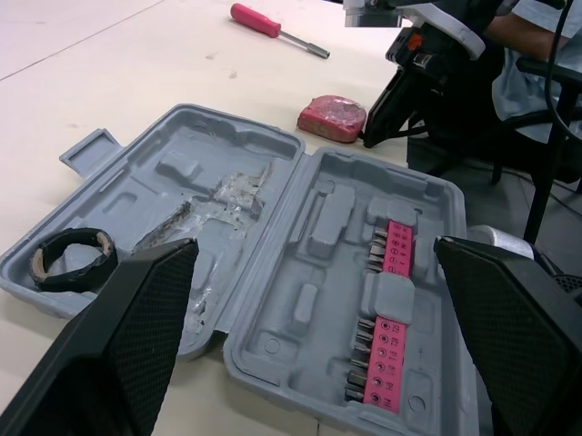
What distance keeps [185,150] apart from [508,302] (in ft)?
0.86

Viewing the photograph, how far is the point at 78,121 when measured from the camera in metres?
0.31

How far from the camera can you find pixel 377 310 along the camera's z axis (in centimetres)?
19.5

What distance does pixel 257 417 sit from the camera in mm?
170

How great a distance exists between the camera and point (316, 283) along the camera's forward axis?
21.6cm

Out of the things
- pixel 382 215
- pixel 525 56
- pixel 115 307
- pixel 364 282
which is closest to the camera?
pixel 115 307

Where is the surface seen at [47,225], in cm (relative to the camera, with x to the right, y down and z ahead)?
(-14.1, 0.3, 20.6)

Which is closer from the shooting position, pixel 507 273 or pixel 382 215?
pixel 507 273

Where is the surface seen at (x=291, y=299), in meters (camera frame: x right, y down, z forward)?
(0.000, 0.045, 0.204)

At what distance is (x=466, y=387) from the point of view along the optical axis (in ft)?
0.56

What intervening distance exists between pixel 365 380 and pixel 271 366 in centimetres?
4.6

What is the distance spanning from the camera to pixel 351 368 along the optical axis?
0.605ft

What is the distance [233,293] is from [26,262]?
113mm

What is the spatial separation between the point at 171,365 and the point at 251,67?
413mm

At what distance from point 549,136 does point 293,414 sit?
94.8 centimetres

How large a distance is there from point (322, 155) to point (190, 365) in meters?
0.18

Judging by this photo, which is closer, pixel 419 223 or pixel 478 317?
pixel 478 317

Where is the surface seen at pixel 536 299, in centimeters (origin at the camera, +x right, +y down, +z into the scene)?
(4.5, 1.4, 6.4)

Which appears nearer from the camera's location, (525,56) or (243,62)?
(243,62)

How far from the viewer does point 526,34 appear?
772mm

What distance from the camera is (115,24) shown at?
1.534 ft

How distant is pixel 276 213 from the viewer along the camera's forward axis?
0.789 feet

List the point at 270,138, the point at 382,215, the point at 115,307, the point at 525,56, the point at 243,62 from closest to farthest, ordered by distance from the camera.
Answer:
the point at 115,307
the point at 382,215
the point at 270,138
the point at 243,62
the point at 525,56
